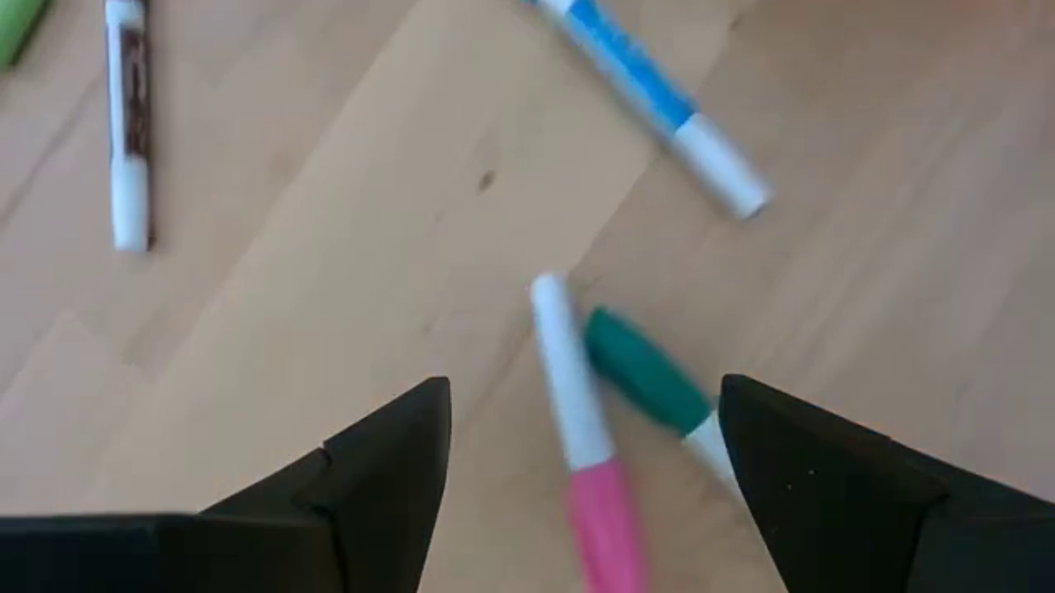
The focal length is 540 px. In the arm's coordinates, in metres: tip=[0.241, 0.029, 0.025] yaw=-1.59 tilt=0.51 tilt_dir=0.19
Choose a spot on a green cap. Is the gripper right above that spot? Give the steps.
Green cap: pixel (632, 363)
Spot straight below the gripper: (585, 392)
Gap right in the image ≈ 0.012 m
Gap up in the image ≈ 0.007 m
Image right, in the arm's axes = (cos(yaw), sin(yaw)) = (cos(-1.59), sin(-1.59)) = (-0.019, -1.000)
Image up, in the arm's axes = (-sin(yaw), cos(yaw)) = (1.000, -0.019)
Move = gap right × image right + gap up × image up = 0.012 × (-0.019, -1.000) + 0.007 × (1.000, -0.019) = (0.007, -0.012) m
Target = tip + move = (0.241, 0.029) + (0.007, -0.012) = (0.248, 0.017) m
Length of the move = √(0.007² + (-0.012)²) = 0.014 m
Lined up (within 0.02 m)? 0.014 < 0.02, so yes
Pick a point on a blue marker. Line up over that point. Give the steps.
Blue marker: pixel (698, 140)
Spot straight below the gripper: (585, 392)
Gap right in the image ≈ 0.032 m
Gap up in the image ≈ 0.065 m
Image right, in the arm's axes = (cos(yaw), sin(yaw)) = (cos(-1.59), sin(-1.59)) = (-0.019, -1.000)
Image up, in the arm's axes = (-sin(yaw), cos(yaw)) = (1.000, -0.019)
Move = gap right × image right + gap up × image up = 0.032 × (-0.019, -1.000) + 0.065 × (1.000, -0.019) = (0.064, -0.033) m
Target = tip + move = (0.241, 0.029) + (0.064, -0.033) = (0.305, -0.004) m
Length of the move = √(0.064² + (-0.033)²) = 0.072 m
Lined up before moving (within 0.02 m)? 0.072 ≥ 0.02, so no
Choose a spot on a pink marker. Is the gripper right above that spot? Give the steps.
Pink marker: pixel (602, 516)
Spot straight below the gripper: (585, 392)
Gap right in the image ≈ 0.005 m
Gap up in the image ≈ -0.031 m
Image right, in the arm's axes = (cos(yaw), sin(yaw)) = (cos(-1.59), sin(-1.59)) = (-0.019, -1.000)
Image up, in the arm's axes = (-sin(yaw), cos(yaw)) = (1.000, -0.019)
Move = gap right × image right + gap up × image up = 0.005 × (-0.019, -1.000) + (-0.031) × (1.000, -0.019) = (-0.031, -0.004) m
Target = tip + move = (0.241, 0.029) + (-0.031, -0.004) = (0.210, 0.025) m
Length of the move = √((-0.031)² + (-0.004)²) = 0.031 m
Lined up (within 0.02 m)? 0.031 ≥ 0.02, so no
